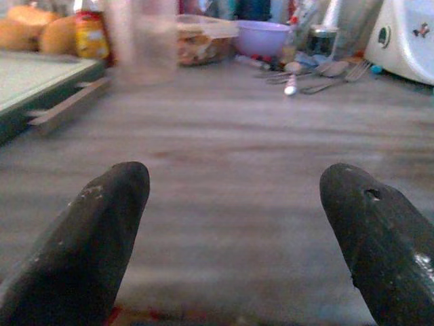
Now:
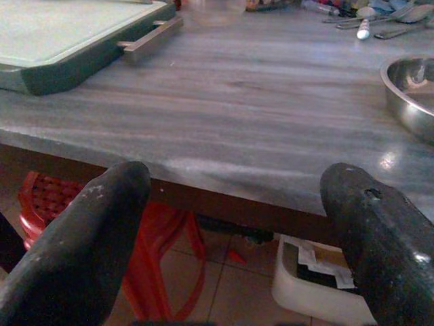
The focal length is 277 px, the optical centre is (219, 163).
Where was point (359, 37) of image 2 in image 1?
[286, 93]
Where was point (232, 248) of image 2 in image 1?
hidden
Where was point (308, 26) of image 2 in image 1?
[240, 81]
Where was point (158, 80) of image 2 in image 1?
[73, 154]
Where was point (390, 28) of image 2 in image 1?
[314, 82]
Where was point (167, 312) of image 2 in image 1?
out of view
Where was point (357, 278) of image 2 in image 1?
on the gripper
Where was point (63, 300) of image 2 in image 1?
on the gripper
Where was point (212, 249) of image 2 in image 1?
hidden
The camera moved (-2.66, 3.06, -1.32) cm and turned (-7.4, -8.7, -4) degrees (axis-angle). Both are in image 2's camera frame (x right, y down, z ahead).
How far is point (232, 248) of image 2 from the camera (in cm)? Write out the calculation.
In image 1: hidden, so can't triangulate
Estimated depth ≈ 87.7 cm
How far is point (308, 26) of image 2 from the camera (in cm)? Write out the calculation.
In image 1: (240, 81)
Lens distortion: small
Without the rotation = (240, 81) rotated by (7.4, 8.7, 4) degrees = (293, 41)
Shift in x = 293 - 308 = -15 px
Pixels from centre = 293 - 219 = 74 px
Depth = (focal length * move right - pixels from centre * move ahead) / shift = (277 * (-2.66) - 74 * (-1.32)) / (-15) = (-736.82 - (-97.68)) / (-15) = -639.14 / (-15) = 42.6 cm
